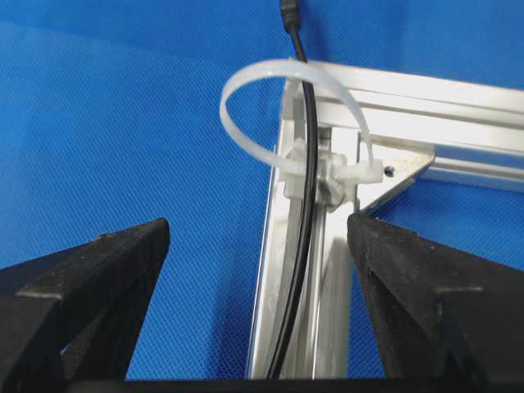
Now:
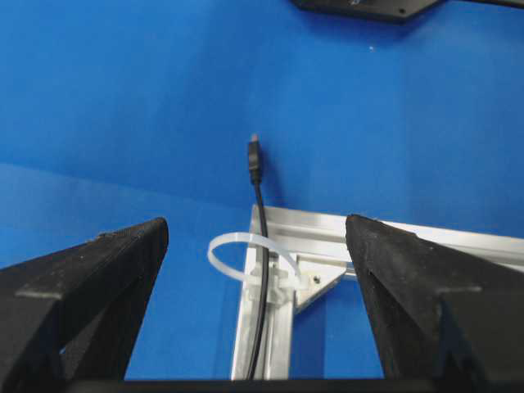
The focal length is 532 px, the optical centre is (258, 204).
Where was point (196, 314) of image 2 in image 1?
[203, 225]
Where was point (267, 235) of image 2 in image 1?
[312, 102]
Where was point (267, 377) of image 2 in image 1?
[314, 317]
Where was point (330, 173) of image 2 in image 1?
[396, 34]
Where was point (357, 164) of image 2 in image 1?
[434, 21]
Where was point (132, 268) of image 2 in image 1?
on the gripper
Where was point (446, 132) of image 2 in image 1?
out of view
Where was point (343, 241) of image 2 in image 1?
[429, 114]
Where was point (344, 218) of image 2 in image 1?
[429, 82]
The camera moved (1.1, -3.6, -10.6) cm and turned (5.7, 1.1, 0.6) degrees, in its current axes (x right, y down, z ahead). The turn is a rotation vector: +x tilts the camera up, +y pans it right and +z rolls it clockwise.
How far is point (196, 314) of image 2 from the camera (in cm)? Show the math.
In image 1: (203, 225)
Lens distortion: small
Corrected for the turn = (203, 225) rotated by (-5.7, -1.1, -0.6) degrees = (193, 279)
Shift in y = 279 − 314 = -35 px
Pixels from centre = 279 − 204 = 75 px
Depth = (focal length × move down − pixels from centre × move ahead) ÷ shift = (532 × (-3.6) − 75 × (-10.6)) ÷ (-35) = (-1915.2 − (-795)) ÷ (-35) = -1120.2 ÷ (-35) = 32.0 cm
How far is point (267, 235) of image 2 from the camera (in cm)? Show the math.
In image 1: (312, 102)
Lens distortion: small
Corrected for the turn = (312, 102) rotated by (-5.7, -1.1, -0.6) degrees = (300, 156)
Shift in y = 156 − 235 = -79 px
Pixels from centre = 156 − 204 = -48 px
Depth = (focal length × move down − pixels from centre × move ahead) ÷ shift = (532 × (-3.6) − (-48) × (-10.6)) ÷ (-79) = (-1915.2 − 508.8) ÷ (-79) = -2424 ÷ (-79) = 30.7 cm
